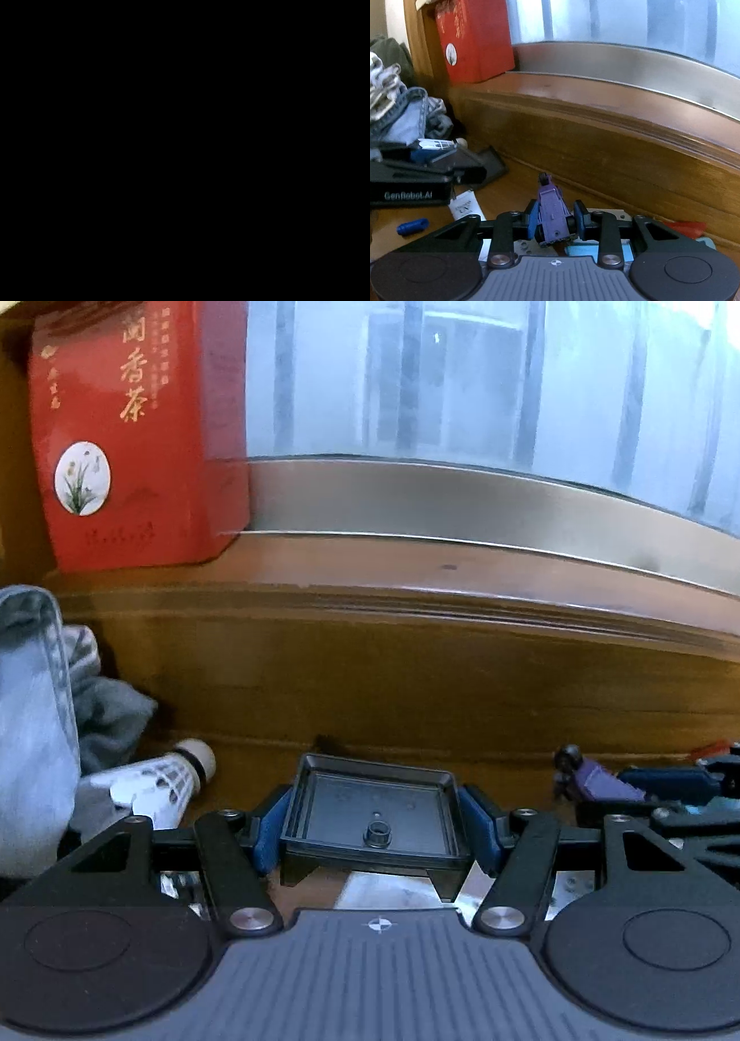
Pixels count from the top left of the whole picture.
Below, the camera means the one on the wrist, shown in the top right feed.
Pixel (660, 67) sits 217 mm from the camera.
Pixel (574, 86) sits 224 mm from the camera.
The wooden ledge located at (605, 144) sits 166 mm from the camera.
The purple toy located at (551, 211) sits 130 mm from the camera.
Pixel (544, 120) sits 195 mm from the camera.
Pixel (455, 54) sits 285 mm from the camera.
